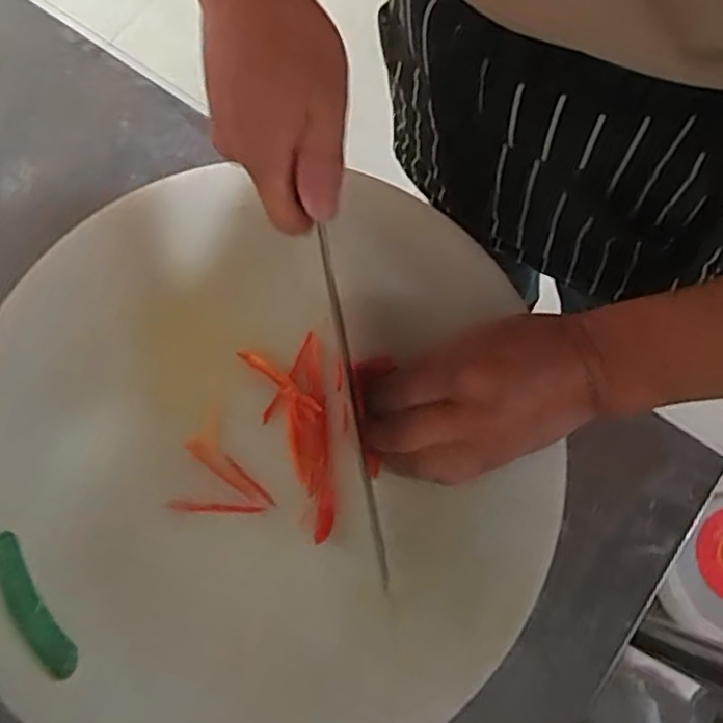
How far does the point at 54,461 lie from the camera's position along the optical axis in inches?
16.82

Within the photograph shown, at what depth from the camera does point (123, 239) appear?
0.462 m

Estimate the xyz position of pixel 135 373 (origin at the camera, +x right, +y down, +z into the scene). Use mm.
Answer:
(-141, 6, 440)

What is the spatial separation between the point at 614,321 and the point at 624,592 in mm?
164

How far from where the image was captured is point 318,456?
0.422m

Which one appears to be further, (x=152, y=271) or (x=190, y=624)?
(x=152, y=271)

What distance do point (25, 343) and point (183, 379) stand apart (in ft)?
0.344

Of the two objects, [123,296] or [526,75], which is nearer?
[526,75]

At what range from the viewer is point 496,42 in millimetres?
342

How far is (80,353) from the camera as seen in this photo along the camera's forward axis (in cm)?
44.1

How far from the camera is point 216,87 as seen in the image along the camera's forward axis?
13.19 inches

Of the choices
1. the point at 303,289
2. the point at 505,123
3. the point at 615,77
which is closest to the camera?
the point at 615,77

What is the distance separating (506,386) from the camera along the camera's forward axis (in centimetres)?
35.1

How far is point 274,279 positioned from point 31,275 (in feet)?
0.536

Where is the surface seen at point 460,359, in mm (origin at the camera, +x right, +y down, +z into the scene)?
(52, -2, 360)

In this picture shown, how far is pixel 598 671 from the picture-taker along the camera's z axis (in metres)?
0.400

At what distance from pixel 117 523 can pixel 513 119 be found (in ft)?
1.088

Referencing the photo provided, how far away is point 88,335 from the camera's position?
44.3 cm

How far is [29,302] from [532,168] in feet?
1.104

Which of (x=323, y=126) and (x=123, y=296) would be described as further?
(x=123, y=296)

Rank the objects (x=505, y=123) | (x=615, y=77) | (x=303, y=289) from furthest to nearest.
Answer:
(x=303, y=289) > (x=505, y=123) > (x=615, y=77)

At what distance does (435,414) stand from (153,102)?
0.325 metres

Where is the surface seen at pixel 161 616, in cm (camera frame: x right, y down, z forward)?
(-11.2, 14.2, 40.8)
